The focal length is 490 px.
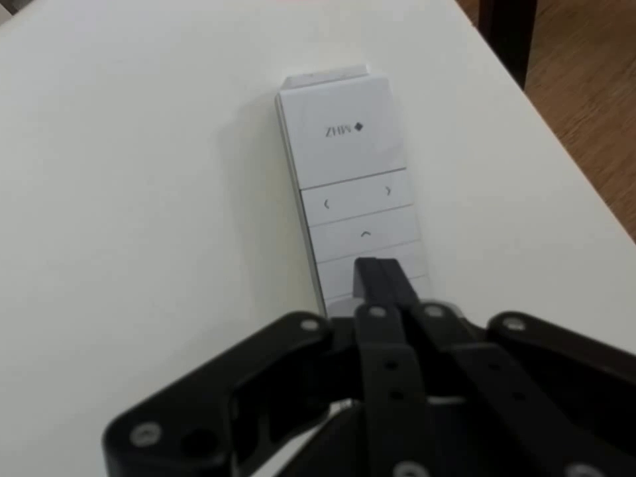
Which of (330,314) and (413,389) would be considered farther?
(330,314)

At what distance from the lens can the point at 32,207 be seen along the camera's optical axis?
0.172 m

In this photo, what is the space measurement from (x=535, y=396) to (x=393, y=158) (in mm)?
110

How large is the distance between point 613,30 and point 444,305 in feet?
3.531

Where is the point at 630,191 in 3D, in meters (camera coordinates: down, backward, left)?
(-0.091, -0.986, -0.606)

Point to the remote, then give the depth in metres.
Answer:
[345,142], 0.179 metres

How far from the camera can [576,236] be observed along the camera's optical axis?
0.218 metres

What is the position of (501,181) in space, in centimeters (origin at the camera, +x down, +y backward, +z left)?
(-2.4, -21.0, -7.7)

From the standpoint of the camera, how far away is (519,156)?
21.1 centimetres

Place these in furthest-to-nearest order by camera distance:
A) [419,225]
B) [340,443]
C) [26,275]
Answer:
[419,225], [26,275], [340,443]

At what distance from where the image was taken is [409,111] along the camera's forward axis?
0.657 feet

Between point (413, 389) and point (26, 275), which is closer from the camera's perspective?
point (413, 389)

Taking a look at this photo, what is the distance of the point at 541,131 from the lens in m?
0.213

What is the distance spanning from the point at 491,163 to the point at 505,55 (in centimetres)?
63.5

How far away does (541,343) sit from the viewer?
11.6cm

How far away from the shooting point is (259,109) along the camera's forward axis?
0.616 feet

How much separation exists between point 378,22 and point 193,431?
6.73 inches

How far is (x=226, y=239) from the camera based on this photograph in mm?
186
